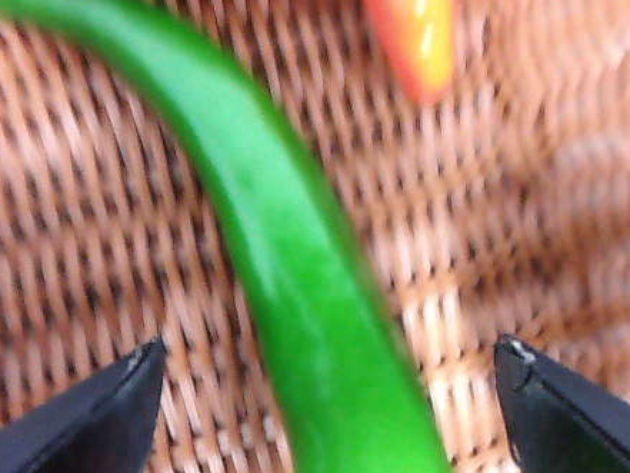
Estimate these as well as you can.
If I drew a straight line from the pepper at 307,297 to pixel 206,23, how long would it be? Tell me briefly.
I get 80mm.
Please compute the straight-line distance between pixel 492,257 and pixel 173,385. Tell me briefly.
roughly 86mm
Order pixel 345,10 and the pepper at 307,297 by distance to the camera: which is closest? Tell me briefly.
The pepper at 307,297 is the nearer one.
